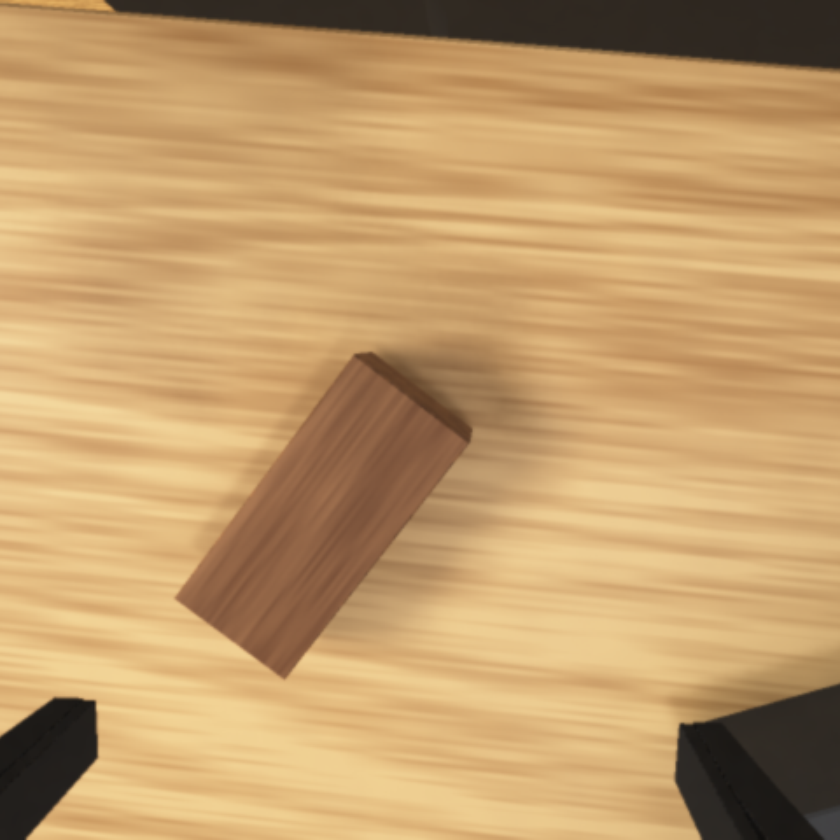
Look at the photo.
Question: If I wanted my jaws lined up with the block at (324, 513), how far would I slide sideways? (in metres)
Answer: 0.032 m to the left.

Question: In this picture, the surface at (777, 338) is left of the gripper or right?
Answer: Right.

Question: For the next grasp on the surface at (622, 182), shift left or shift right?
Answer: Right.

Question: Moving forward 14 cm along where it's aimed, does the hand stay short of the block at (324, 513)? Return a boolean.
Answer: False

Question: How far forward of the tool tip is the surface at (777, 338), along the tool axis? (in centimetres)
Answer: 12.8 cm.

